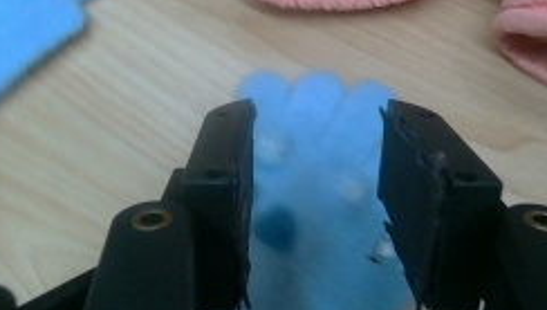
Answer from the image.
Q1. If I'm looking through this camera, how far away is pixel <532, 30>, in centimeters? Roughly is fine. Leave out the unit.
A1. 17

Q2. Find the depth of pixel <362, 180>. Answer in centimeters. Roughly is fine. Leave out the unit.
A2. 17

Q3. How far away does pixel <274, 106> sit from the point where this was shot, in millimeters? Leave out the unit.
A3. 181

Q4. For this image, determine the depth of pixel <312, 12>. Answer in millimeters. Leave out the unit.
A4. 203

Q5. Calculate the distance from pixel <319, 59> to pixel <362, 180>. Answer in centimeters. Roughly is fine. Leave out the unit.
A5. 5

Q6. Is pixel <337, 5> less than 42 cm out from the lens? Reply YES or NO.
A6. YES.

